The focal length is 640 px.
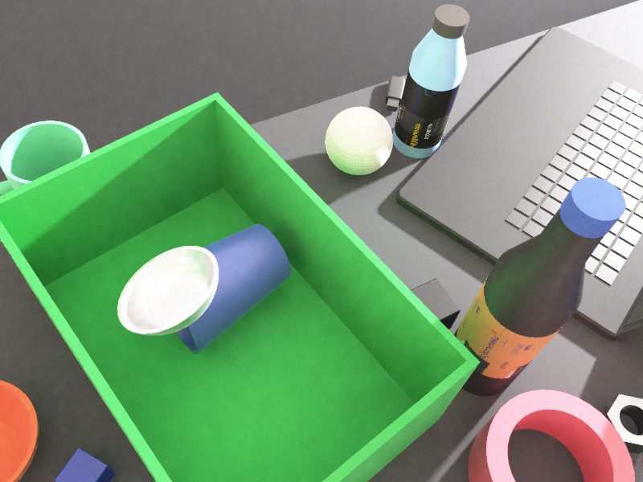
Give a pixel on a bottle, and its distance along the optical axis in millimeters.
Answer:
(536, 287), 397 millimeters

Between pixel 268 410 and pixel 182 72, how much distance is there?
0.633 metres

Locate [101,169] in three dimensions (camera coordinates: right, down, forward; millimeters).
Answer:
(-171, -55, 493)

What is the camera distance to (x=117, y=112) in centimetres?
96.9

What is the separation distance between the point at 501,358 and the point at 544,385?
0.098 meters

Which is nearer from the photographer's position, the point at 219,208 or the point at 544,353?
the point at 544,353

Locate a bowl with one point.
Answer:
[169, 292]

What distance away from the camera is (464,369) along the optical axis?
40.7 cm

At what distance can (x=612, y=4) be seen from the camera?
139.7cm

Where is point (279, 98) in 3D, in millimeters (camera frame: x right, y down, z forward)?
(-74, -251, 1119)

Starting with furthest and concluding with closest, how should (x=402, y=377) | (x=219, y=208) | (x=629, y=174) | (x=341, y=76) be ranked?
(x=341, y=76) > (x=629, y=174) > (x=219, y=208) > (x=402, y=377)

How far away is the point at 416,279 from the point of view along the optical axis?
1.911 ft

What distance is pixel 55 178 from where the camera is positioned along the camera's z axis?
0.468m

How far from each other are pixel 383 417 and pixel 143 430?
7.36 inches

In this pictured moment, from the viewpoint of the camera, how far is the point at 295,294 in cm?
56.1

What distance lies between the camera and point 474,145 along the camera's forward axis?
66.4 centimetres

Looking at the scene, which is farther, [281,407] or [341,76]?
[341,76]

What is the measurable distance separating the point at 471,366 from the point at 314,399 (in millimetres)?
151

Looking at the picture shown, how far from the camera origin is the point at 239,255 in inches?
19.63

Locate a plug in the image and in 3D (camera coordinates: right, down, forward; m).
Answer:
(395, 92), at (0.081, -0.163, 0.699)
